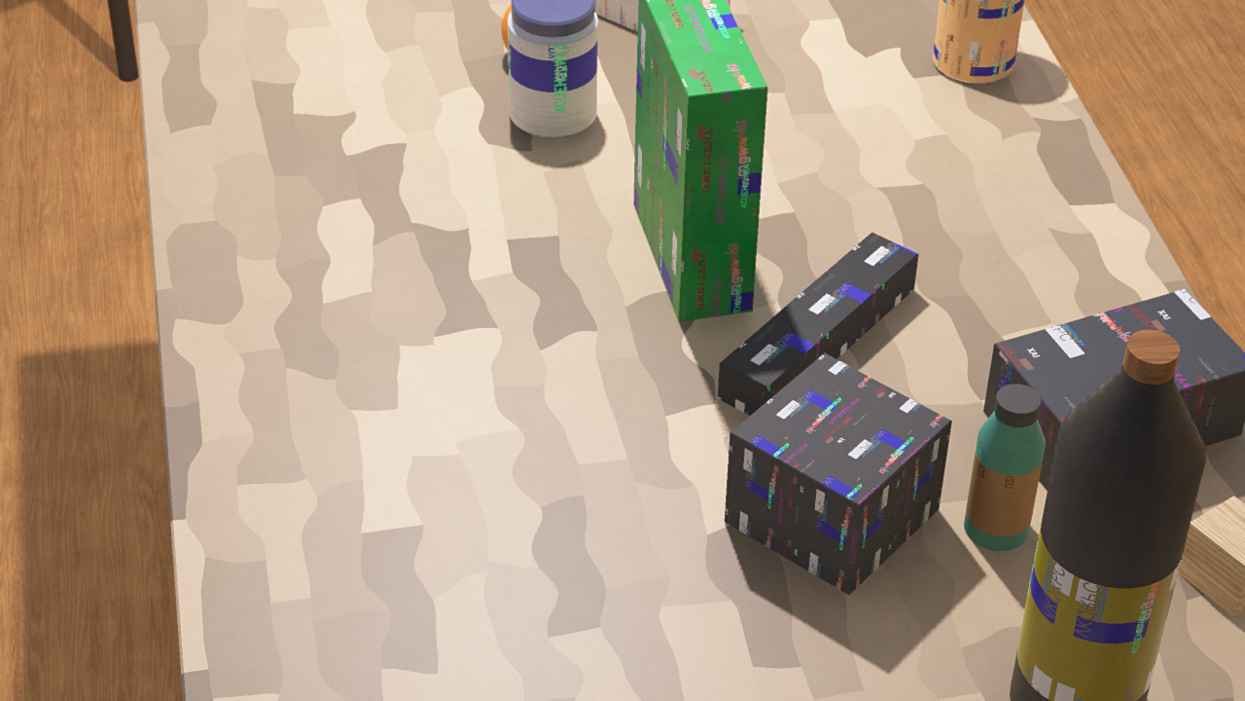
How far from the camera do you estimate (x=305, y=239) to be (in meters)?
1.914

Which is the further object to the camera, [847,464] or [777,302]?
[777,302]

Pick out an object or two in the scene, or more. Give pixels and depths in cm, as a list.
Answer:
- bottle (1006, 471): 161.1 cm
- box (835, 472): 159.2 cm

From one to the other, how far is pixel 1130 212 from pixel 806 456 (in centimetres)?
50.1

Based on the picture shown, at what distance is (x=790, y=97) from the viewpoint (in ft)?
6.816

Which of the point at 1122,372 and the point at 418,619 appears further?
the point at 418,619

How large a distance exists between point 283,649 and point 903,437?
17.58 inches

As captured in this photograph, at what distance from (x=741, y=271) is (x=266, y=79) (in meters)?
0.518

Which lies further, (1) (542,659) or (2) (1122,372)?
(1) (542,659)

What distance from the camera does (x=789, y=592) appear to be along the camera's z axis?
64.09 inches

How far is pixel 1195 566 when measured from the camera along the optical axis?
162.9cm

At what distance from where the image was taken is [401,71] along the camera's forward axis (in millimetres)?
2098

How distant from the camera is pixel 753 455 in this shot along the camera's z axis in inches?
63.62

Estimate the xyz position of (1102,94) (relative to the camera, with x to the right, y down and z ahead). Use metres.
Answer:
(0.680, -0.362, 3.326)

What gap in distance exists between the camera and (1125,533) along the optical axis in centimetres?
139.3

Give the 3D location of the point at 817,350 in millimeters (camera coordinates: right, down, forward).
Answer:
(148, 0, 1775)

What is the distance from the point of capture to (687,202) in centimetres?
176.7

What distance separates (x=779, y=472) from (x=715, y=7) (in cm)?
39.4
